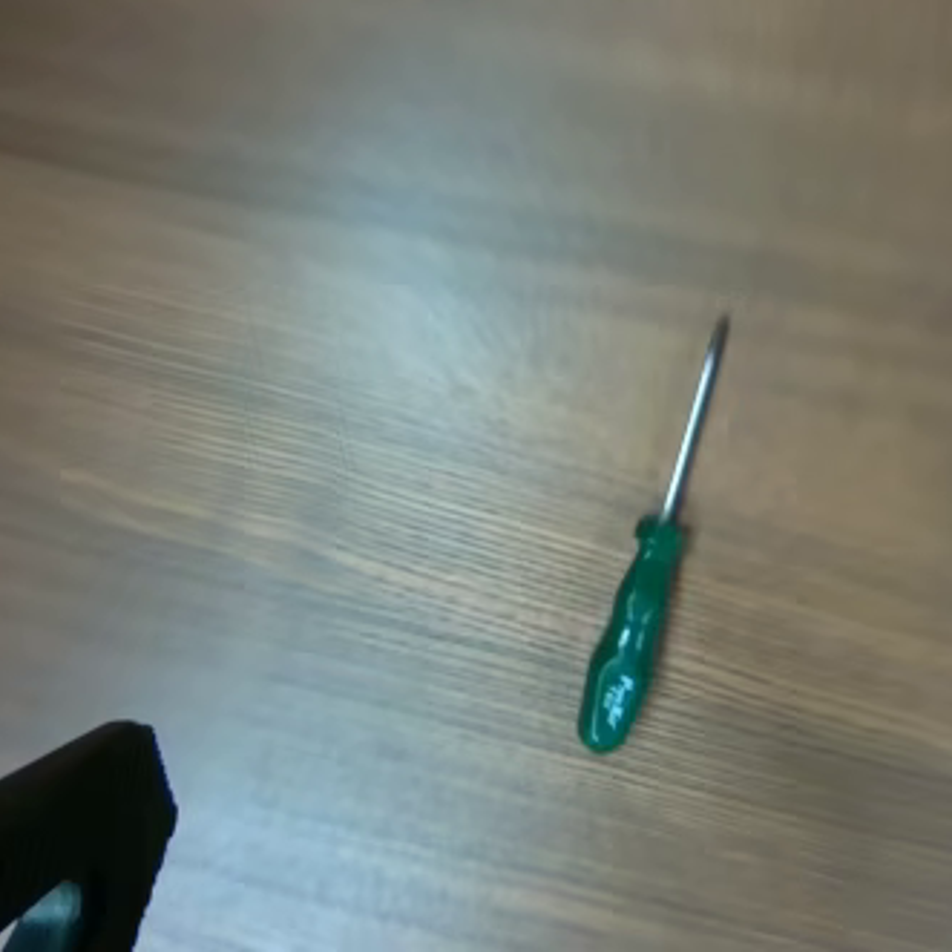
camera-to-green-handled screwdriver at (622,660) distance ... 11 inches.
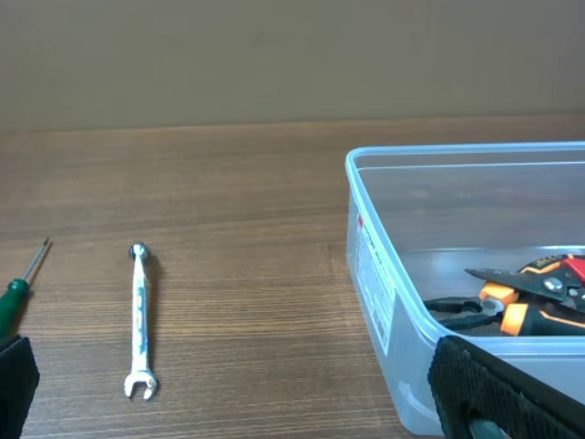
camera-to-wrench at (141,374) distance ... 11 inches.
